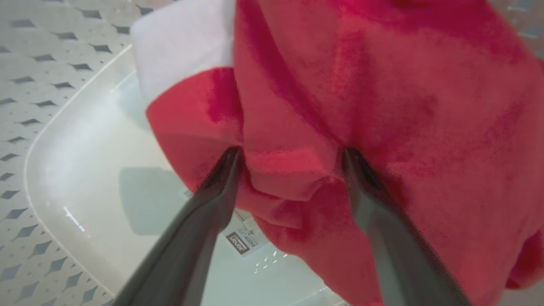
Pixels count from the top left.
(1) Please tell me the depth of the white label near (243, 240) as seen from the camera. In millimetres, please.
Solution: 172
(2) Please tell me the depth of the spot at pixel (537, 16) as seen from the camera. In millimetres, please.
Solution: 80
(3) Please tell me the depth of the spot at pixel (66, 296) as seen from the camera. In millimetres, please.
Solution: 145
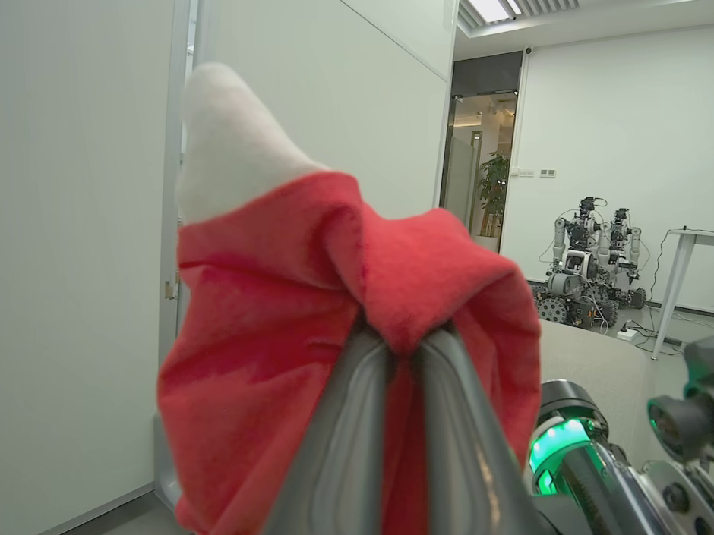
(4) Please tell me the depth of the spot at pixel (417, 124) as seen from the camera. In millimetres, please.
Solution: 1399
(5) Please tell me the depth of the spot at pixel (609, 315) as seen from the camera. In millimetres, please.
Solution: 2617
(6) Please tell me the depth of the spot at pixel (42, 159) as seen from the camera. In millimetres, please.
Solution: 585
